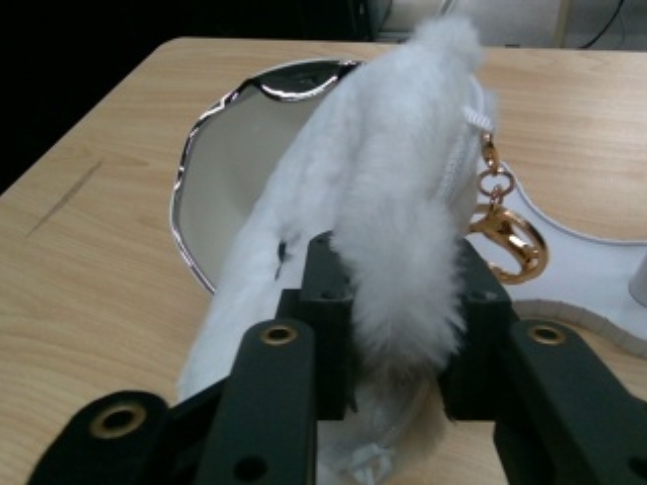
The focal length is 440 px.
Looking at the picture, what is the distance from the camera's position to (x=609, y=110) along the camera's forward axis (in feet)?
0.965

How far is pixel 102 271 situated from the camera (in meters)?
0.320

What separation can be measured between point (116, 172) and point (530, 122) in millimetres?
339

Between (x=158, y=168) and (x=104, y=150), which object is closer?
(x=158, y=168)

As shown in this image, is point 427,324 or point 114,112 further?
point 114,112

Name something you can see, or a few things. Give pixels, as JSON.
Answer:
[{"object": "gold clasp", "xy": [508, 241]}]

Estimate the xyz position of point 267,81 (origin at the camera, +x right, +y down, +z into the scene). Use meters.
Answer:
(-0.026, -0.075, 0.208)

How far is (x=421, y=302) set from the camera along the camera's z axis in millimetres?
77

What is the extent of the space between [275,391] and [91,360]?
26.0 centimetres

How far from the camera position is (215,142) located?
22.8cm

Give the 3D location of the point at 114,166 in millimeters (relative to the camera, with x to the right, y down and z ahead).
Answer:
(-183, -67, 395)

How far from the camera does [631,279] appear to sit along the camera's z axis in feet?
0.661

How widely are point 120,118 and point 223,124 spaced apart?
0.272 metres

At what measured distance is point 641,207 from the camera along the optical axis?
24.3cm

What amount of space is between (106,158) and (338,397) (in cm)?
39.6

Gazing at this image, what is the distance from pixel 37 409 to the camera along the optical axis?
0.264m

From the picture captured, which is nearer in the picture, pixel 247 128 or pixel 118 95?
pixel 247 128

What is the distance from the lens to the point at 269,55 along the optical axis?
45.0 centimetres
